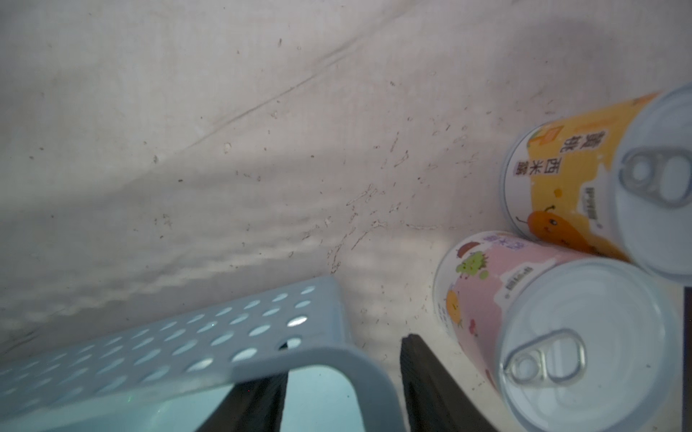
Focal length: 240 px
To point directly at the can at 597,174, which way does the arm need to shift in the wrist camera view, upward or downward? Reply in plain English.
In the gripper's camera frame, the direction toward the can at 597,174 is up.
does the gripper need to shift right to line up with the can at 597,174
Yes or no?
Yes.
The can at 597,174: how far in front of the fingers, along the direction the hand points? Reply in plain English.
Measured along the approach axis, the fingertips are short of the can at 597,174 by 31 mm.
